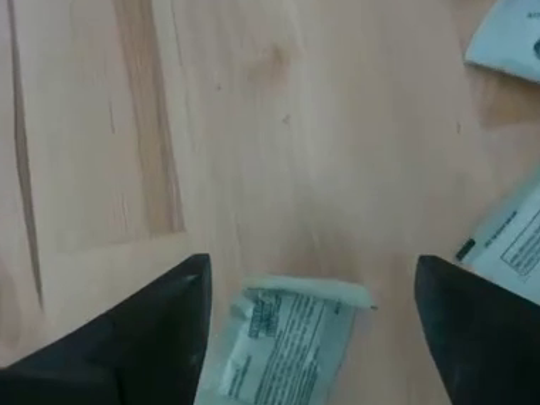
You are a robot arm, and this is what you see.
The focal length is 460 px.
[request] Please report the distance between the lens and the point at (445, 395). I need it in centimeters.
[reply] 11.9 centimeters or so.
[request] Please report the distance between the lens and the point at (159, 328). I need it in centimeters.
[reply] 7.1 centimeters or so.
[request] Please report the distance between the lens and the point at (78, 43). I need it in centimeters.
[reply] 13.9 centimeters or so.
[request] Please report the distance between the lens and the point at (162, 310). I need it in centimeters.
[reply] 7.6 centimeters or so.
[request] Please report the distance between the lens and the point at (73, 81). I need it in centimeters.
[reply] 13.8 centimeters or so.
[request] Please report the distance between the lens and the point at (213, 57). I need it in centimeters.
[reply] 13.5 centimeters or so.
